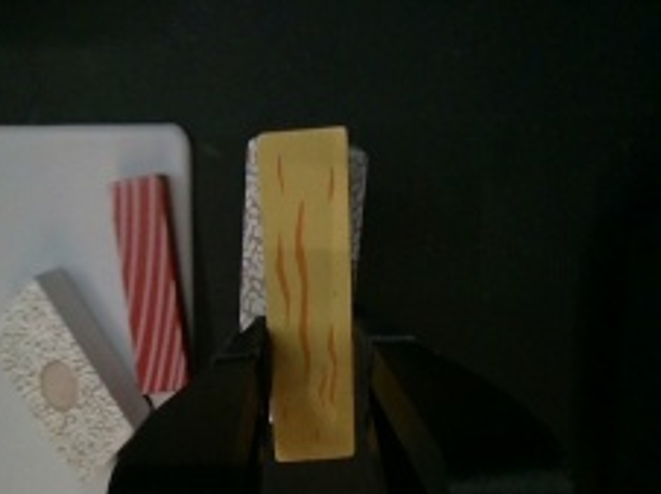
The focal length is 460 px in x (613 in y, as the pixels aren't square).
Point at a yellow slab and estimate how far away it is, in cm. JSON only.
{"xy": [305, 287], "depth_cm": 12.9}
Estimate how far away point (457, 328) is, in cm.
22.7
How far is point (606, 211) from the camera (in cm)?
21.1
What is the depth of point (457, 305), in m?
0.23
